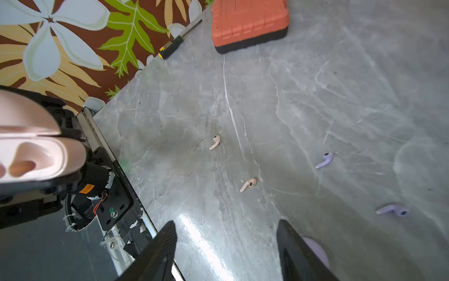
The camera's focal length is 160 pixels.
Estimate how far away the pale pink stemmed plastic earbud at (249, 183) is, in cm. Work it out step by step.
Actual span ≈ 3.1 cm
Endpoints: (241, 188), (256, 179)
Span in the image = √((256 - 241)² + (188 - 179)²) = 17 px
Depth = focal length × actual span / span in the image = 160 × 3.1 / 17 = 29.2 cm
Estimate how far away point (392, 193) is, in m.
0.221
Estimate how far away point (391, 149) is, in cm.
24.3
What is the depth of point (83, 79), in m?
0.484
